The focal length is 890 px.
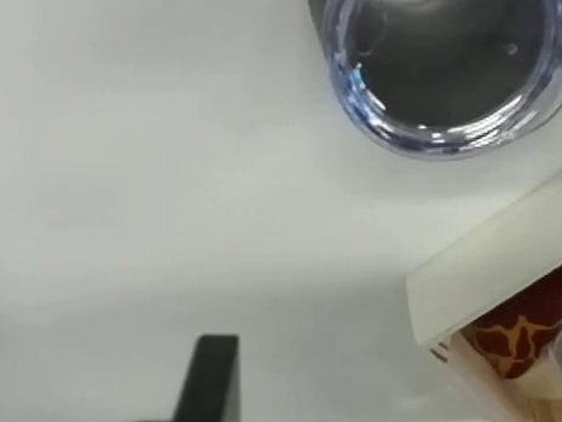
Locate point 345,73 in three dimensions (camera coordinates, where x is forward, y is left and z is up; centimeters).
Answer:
(29.1, -2.1, 4.5)

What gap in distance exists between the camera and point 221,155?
42.8 cm

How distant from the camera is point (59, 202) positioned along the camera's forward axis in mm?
440

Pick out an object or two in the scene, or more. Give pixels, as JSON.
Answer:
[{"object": "clear lid", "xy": [452, 29]}]

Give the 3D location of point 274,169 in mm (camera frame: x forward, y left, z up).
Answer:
(431, 3, 20)

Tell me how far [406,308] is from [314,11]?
0.620ft

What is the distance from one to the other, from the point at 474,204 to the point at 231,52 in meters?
0.141

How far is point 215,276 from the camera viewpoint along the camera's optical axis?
461 millimetres

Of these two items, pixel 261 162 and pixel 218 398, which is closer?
pixel 218 398

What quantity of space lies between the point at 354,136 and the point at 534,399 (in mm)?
188

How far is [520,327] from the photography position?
0.465 meters

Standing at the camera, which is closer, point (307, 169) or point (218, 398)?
point (218, 398)

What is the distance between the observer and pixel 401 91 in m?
0.304

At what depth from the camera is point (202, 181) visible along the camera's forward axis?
1.426ft

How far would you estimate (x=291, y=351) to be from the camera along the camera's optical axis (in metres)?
0.485

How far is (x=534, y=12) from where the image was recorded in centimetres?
29.0

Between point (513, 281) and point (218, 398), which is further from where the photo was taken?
point (513, 281)
